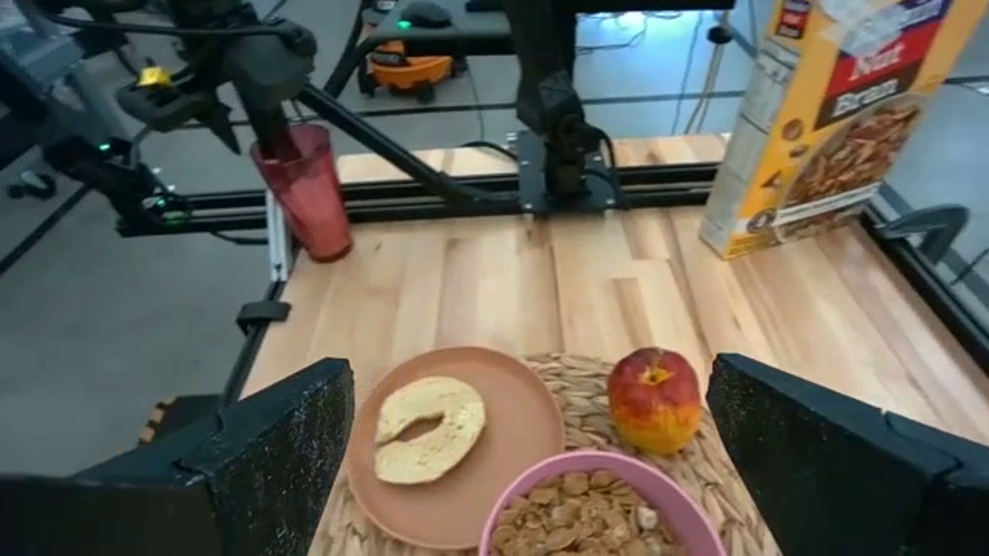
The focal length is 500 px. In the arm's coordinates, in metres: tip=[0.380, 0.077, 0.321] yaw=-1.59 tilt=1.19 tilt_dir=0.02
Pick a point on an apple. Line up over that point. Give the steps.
Apple: pixel (654, 391)
Where the gripper would land: below the picture
Error right in the picture ≈ 0.095 m
Error up in the picture ≈ 0.153 m
Picture right, in the arm's axes = (cos(yaw), sin(yaw)) = (cos(-1.59), sin(-1.59)) = (-0.019, -1.000)
Picture up, in the arm's axes = (-sin(yaw), cos(yaw)) = (1.000, -0.019)
Move = error right × picture right + error up × picture up = 0.095 × (-0.019, -1.000) + 0.153 × (1.000, -0.019) = (0.151, -0.098) m
New position = tip + move = (0.380, 0.077) + (0.151, -0.098) = (0.531, -0.021) m
Length of the move = √(0.151² + (-0.098)²) = 0.180 m
Lined up to begin with (within 0.02 m)? 0.180 ≥ 0.02, so no
